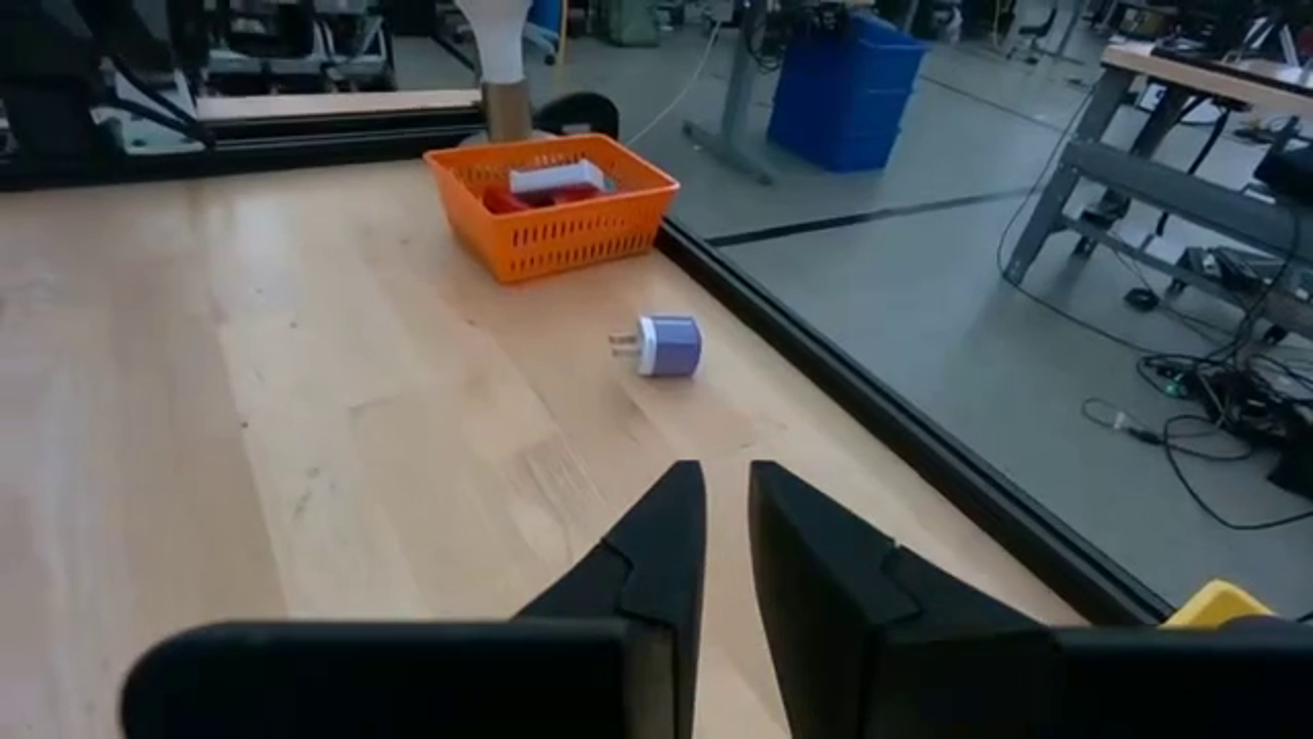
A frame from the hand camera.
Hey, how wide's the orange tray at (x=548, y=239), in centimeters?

16.3

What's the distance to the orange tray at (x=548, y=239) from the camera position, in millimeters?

446

